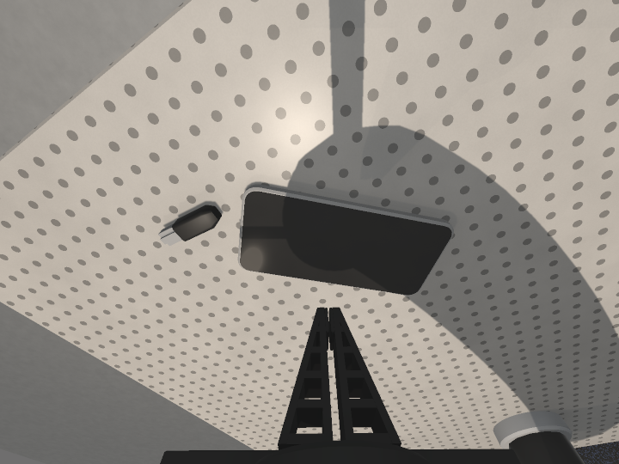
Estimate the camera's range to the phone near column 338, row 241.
~19.0 centimeters

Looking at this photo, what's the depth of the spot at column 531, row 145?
~16.1 centimeters

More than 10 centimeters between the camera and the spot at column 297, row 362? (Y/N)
Y

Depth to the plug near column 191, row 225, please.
~17.7 centimeters

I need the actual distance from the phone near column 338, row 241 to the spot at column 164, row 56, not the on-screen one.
~14.8 centimeters

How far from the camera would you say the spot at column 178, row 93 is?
~14.6 centimeters

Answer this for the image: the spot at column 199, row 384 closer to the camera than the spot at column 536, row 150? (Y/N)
N

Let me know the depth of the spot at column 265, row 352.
~28.0 centimeters

